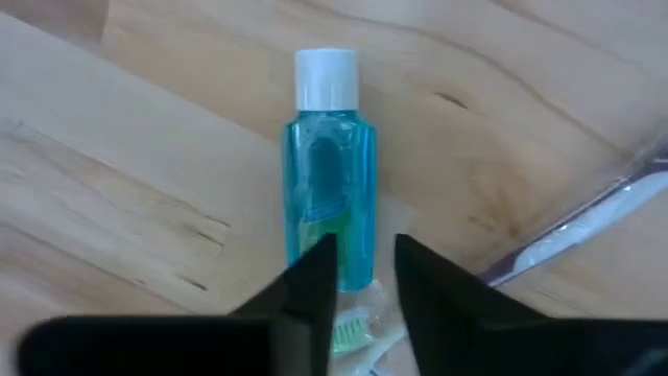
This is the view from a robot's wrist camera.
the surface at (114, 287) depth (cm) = 17.3
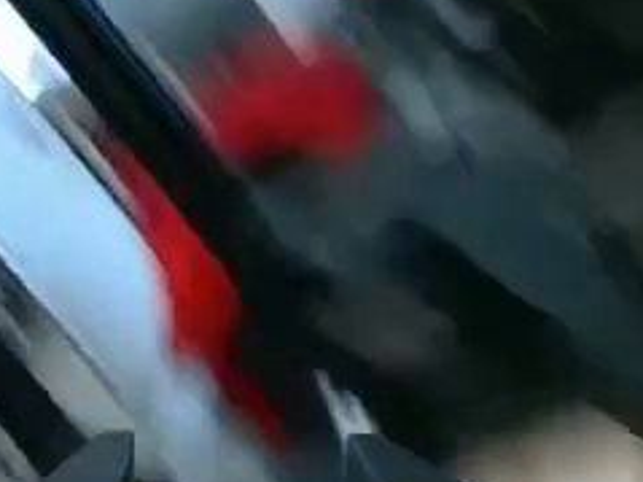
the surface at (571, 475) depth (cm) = 56.4
